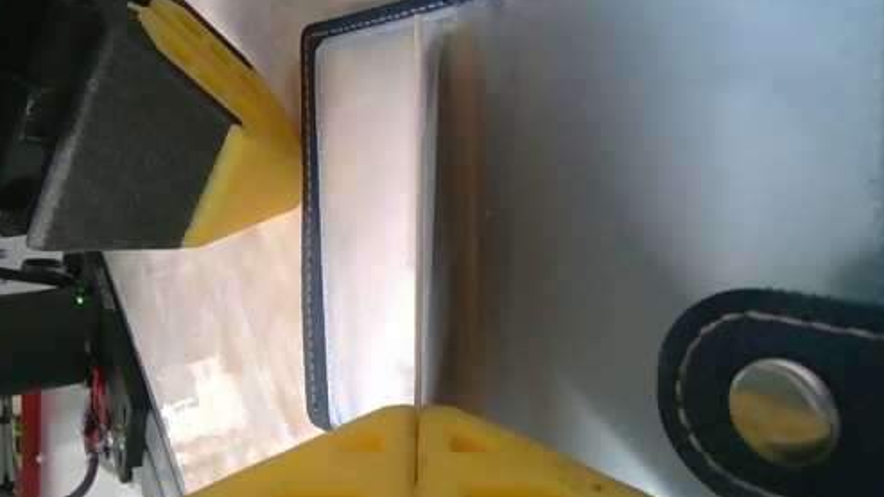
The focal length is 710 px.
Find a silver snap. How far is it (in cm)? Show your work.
Position in the image: (782, 411)
Edges: (739, 435), (827, 391)
Span in the image = √((827 - 739)² + (435 - 391)²) = 98 px
Physical span ≈ 1.1 cm
Depth = focal length × physical span / span in the image = 710 × 1.1 / 98 = 8.0 cm
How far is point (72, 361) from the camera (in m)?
0.429
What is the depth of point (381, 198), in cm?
15.2
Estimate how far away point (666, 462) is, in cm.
10.2
